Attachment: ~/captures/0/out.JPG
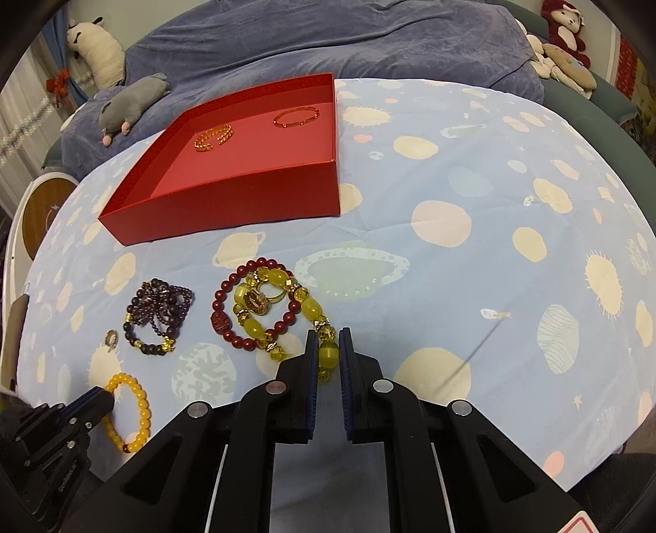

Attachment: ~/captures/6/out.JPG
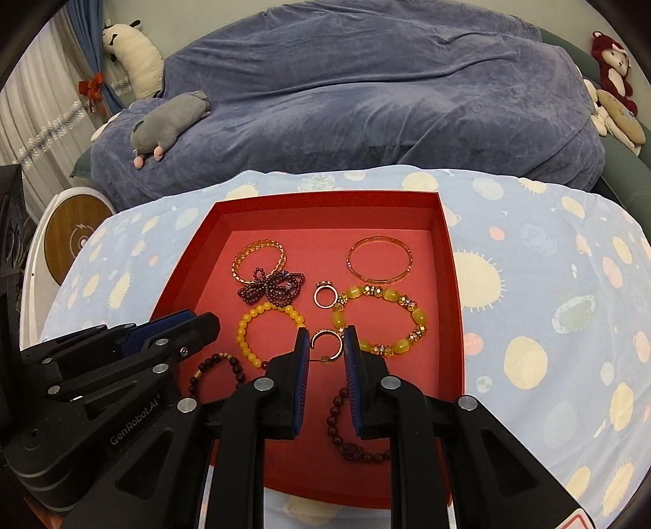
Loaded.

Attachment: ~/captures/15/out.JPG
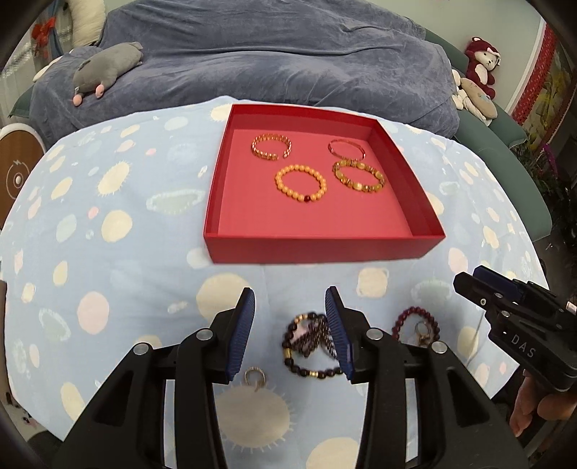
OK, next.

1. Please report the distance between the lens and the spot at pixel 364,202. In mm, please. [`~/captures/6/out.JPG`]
235mm
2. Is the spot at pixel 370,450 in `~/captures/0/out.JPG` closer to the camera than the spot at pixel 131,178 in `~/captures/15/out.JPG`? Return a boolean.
true
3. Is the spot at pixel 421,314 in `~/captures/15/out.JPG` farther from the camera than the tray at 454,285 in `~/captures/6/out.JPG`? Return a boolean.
true
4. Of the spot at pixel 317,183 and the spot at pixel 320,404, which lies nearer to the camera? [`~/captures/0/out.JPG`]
the spot at pixel 320,404
